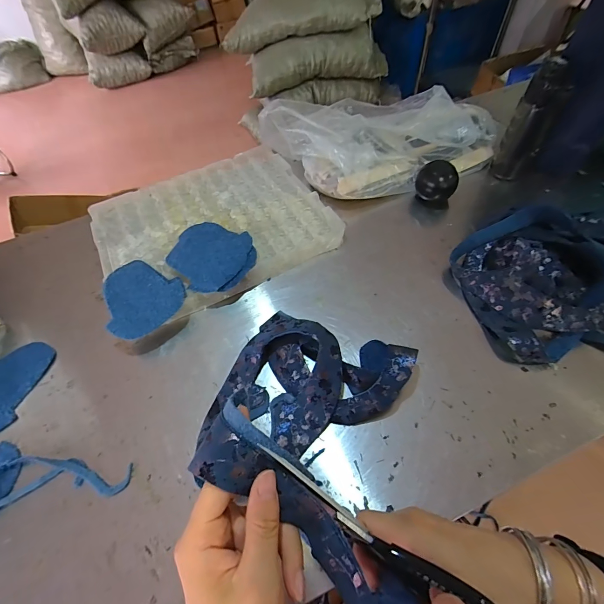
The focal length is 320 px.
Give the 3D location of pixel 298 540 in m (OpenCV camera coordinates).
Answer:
(-0.002, 0.144, 0.195)

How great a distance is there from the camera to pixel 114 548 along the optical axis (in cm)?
38.3

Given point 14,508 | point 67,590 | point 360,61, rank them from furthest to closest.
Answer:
point 360,61 > point 14,508 > point 67,590

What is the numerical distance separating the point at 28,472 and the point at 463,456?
58.1 cm

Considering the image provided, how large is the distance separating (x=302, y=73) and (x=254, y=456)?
8.936ft

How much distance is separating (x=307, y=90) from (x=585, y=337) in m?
2.564

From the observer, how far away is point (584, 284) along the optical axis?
51.0 centimetres

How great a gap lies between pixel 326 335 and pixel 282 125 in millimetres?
515

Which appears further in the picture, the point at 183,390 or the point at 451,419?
the point at 183,390

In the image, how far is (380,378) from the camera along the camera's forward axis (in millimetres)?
444

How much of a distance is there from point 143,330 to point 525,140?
32.56 inches

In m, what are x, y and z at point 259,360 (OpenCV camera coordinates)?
(-0.064, 0.088, 0.490)

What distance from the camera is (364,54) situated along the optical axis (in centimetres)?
232.9

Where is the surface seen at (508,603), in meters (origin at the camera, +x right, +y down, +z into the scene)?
(0.128, 0.186, 0.199)

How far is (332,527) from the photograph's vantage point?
18.8cm

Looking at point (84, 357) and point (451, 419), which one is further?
point (84, 357)

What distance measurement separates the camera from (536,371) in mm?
468

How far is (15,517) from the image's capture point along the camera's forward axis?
0.411m

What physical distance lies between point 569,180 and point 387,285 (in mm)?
549

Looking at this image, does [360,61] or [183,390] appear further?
[360,61]

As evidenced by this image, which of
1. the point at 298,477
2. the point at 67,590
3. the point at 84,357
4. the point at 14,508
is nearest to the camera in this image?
the point at 298,477

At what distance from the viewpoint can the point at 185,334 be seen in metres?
0.549

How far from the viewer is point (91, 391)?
50.3cm
